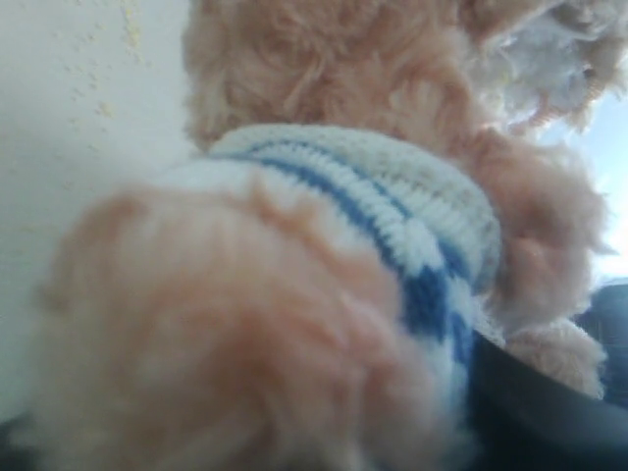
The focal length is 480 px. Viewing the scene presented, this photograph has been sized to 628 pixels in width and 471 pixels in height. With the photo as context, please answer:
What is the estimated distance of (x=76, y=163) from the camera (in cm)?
22.5

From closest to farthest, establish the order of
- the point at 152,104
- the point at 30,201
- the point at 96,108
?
the point at 30,201 → the point at 96,108 → the point at 152,104

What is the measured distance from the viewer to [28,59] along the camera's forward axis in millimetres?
217

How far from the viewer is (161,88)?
0.940 feet

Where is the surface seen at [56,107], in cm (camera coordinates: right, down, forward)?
(-11.7, -4.9, 22.3)

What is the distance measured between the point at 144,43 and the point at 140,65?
16 millimetres

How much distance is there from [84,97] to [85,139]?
0.022 m

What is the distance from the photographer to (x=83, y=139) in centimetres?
23.2

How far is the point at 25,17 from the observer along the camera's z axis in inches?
8.66

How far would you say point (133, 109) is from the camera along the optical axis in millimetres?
264

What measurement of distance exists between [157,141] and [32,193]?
8.2cm

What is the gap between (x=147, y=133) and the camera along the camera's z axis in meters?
0.269

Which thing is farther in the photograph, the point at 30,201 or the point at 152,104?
the point at 152,104

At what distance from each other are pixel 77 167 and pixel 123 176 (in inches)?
1.00

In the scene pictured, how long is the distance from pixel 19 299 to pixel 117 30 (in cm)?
15.4

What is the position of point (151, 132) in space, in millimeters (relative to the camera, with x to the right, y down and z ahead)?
(-90, -45, 271)

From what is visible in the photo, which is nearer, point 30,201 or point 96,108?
point 30,201

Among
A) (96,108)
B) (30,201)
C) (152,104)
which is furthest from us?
(152,104)

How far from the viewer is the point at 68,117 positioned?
22.8cm

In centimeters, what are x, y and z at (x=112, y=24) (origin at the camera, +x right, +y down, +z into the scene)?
(-10.9, -10.3, 26.5)

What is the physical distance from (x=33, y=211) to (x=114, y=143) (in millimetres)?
58

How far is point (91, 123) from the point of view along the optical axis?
238mm
